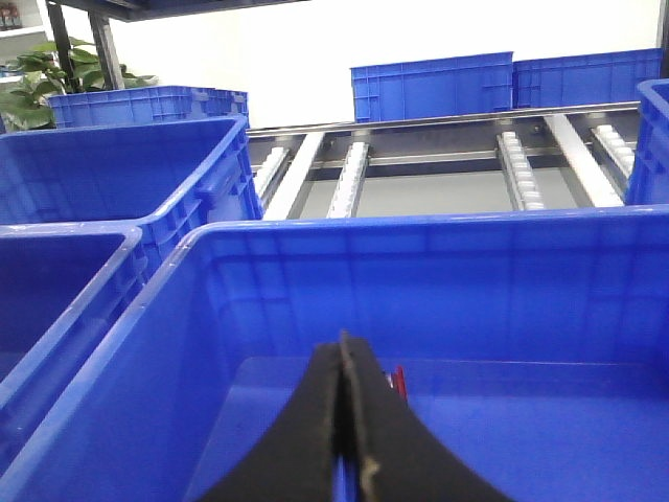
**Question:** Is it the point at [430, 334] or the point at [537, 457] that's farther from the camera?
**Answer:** the point at [430, 334]

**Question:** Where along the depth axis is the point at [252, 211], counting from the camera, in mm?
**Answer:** 773 millimetres

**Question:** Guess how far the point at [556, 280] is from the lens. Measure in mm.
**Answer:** 443 millimetres

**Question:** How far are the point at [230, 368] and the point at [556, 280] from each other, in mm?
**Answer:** 318 millimetres

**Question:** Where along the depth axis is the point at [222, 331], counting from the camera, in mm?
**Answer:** 504 millimetres

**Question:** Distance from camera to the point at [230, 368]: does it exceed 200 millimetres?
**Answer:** yes

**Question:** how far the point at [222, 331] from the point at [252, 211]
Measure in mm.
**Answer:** 299 millimetres

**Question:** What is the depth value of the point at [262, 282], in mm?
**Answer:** 492 millimetres

